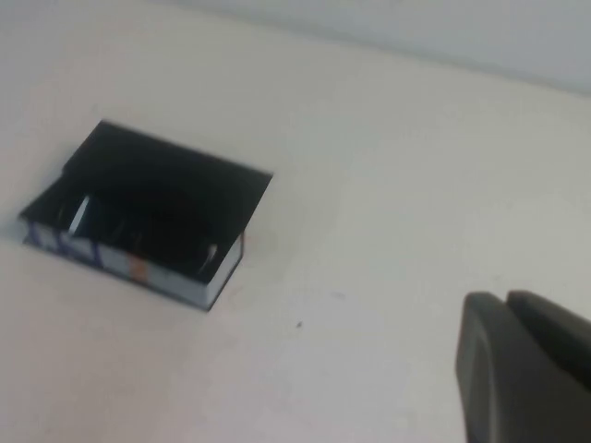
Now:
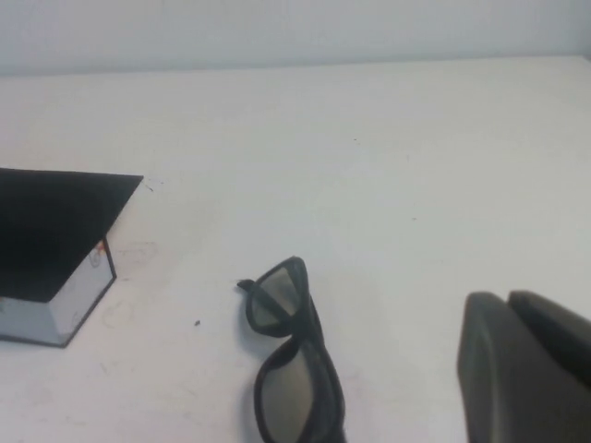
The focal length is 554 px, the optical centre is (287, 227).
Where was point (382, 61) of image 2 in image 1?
[498, 88]
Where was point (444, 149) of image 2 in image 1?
[527, 219]
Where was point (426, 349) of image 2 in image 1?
[456, 424]
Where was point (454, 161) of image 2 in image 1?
[532, 235]
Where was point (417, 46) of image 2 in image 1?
[537, 83]
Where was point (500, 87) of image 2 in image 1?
out of view
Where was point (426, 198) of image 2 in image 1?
[495, 272]
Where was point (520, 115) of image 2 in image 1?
out of view
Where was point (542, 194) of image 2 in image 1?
out of view
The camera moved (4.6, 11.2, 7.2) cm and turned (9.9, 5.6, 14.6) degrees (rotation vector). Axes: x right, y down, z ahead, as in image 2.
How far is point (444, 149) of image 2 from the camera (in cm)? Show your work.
Same point in image 1: (527, 219)
Lens distortion: small
Corrected for the turn = (527, 219) rotated by (-9.9, -5.6, -14.6) degrees = (469, 261)
Disparity in y = 261 − 149 = 112 px
Pixels from centre = 261 − 227 = 34 px
Depth = (focal length × move down − pixels from centre × move ahead) / disparity = (554 × 11.2 − 34 × 7.2) / 112 = (6204.8 − 244.8) / 112 = 5960 / 112 = 53.2 cm
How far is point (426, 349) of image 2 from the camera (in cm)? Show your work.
Same point in image 1: (456, 424)
Lens distortion: small
Corrected for the turn = (456, 424) rotated by (-9.9, -5.6, -14.6) degrees = (467, 485)
Disparity in y = 485 − 349 = 136 px
Pixels from centre = 485 − 227 = 258 px
Depth = (focal length × move down − pixels from centre × move ahead) / disparity = (554 × 11.2 − 258 × 7.2) / 136 = (6204.8 − 1857.6) / 136 = 4347.2 / 136 = 32.0 cm
